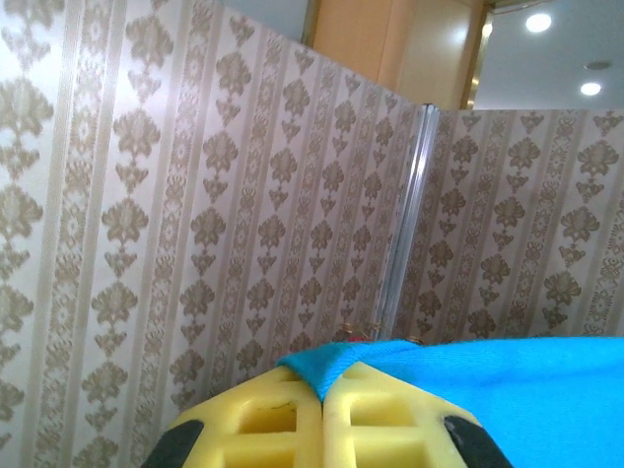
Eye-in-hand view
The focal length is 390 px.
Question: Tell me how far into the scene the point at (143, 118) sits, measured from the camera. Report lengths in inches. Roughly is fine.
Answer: Depth: 23 inches.

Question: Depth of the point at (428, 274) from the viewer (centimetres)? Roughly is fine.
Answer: Its depth is about 101 centimetres.

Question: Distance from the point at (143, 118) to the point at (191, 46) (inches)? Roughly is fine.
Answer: That's roughly 5 inches.

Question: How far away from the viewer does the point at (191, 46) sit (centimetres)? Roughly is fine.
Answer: Maybe 60 centimetres.

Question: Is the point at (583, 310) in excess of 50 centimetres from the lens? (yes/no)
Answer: Yes.

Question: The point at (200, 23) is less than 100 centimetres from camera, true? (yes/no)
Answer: Yes.

